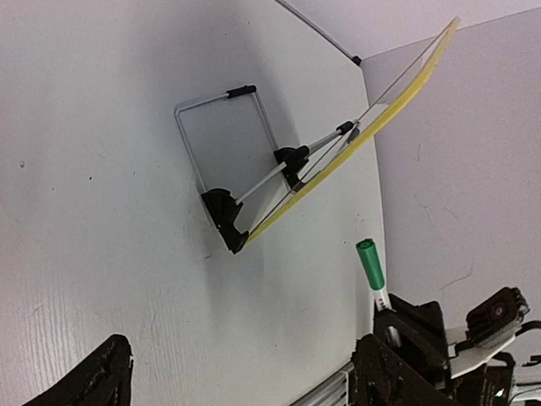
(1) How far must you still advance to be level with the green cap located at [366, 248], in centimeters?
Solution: 9.2 cm
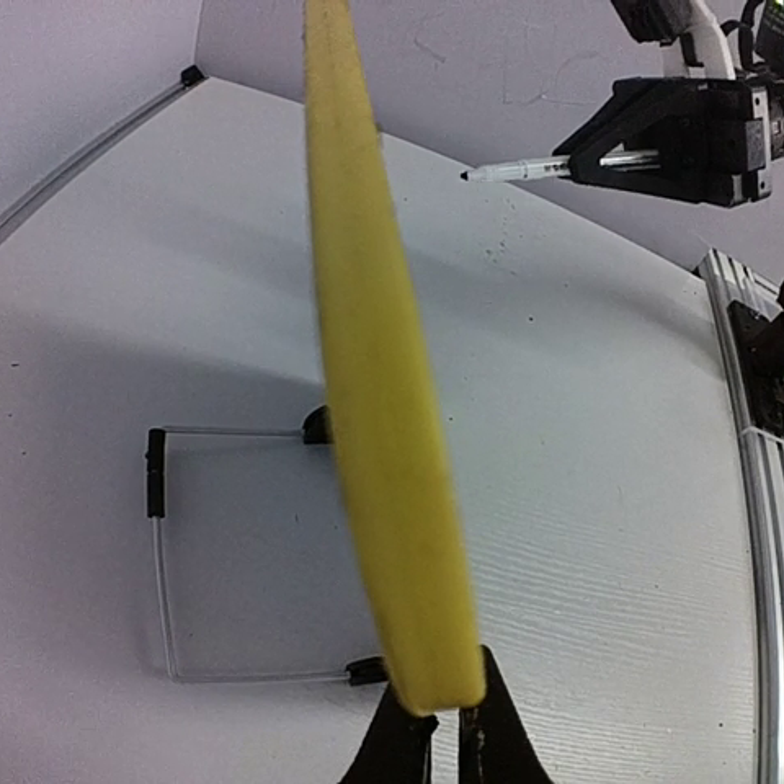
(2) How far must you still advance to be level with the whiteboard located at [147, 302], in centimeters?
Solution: 29.9 cm
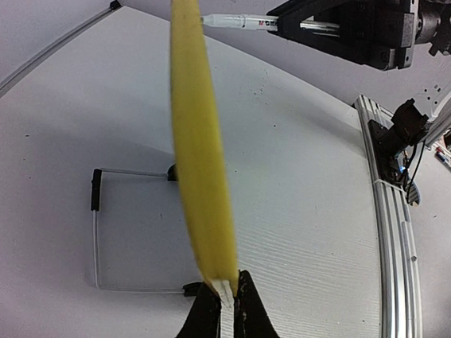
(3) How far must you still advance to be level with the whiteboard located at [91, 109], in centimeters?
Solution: 30.8 cm
